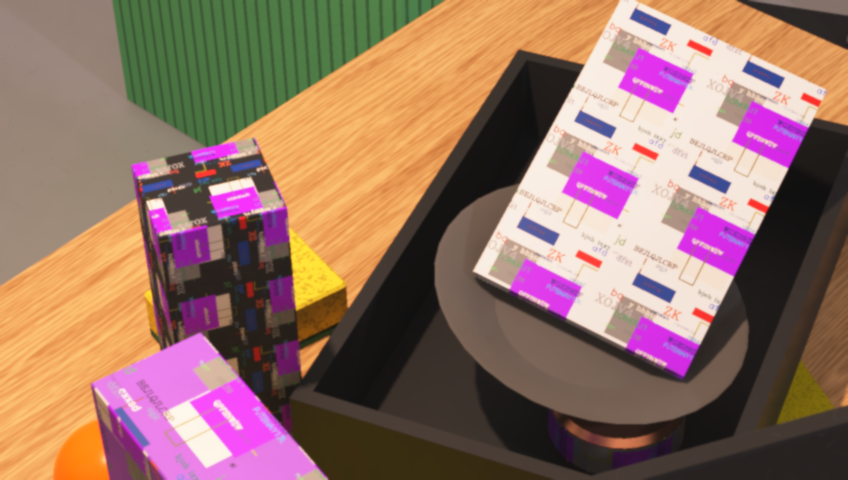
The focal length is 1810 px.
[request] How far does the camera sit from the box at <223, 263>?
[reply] ~1004 mm.
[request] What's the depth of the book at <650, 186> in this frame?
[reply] ~1141 mm.
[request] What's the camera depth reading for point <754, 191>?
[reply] ~1138 mm.
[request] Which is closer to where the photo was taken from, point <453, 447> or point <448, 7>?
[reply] Point <453, 447>.
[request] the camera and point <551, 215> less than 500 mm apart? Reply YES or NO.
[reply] NO.
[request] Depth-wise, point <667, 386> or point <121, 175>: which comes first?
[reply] Point <667, 386>.
